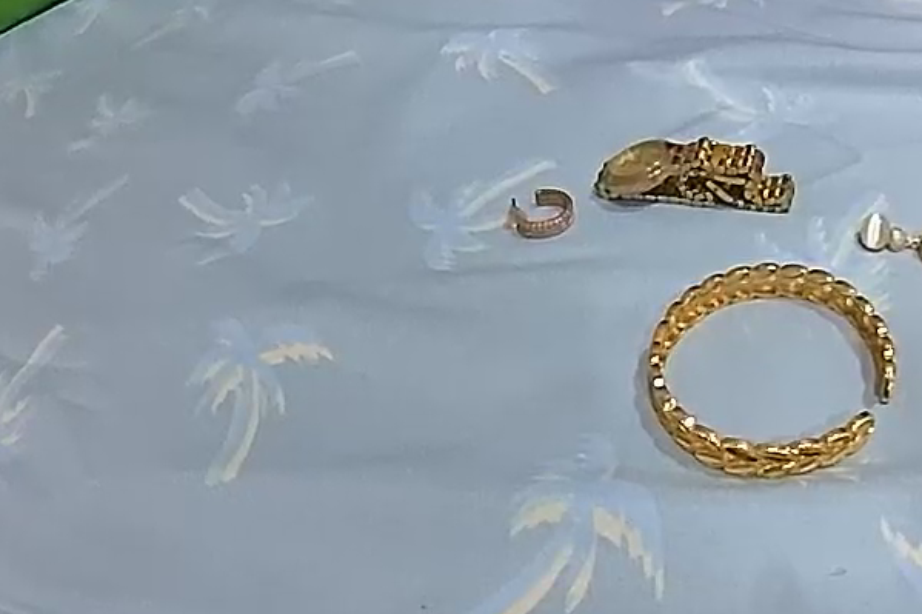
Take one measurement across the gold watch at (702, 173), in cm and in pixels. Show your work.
Real size ≈ 5.4 cm
Edges: (600, 168), (792, 179)
Size in the image = √((792 − 600)² + (179 − 168)²) = 192 px
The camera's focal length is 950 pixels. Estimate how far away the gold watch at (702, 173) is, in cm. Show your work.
Distance = focal length × real size / size in the image = 950 × 5.4 / 192 = 26.7 cm
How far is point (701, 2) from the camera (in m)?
0.334
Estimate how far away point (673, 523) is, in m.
0.194
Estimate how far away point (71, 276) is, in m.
0.285
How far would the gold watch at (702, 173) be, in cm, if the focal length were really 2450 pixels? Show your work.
Distance = focal length × real size / size in the image = 2450 × 5.4 / 192 = 68.9 cm
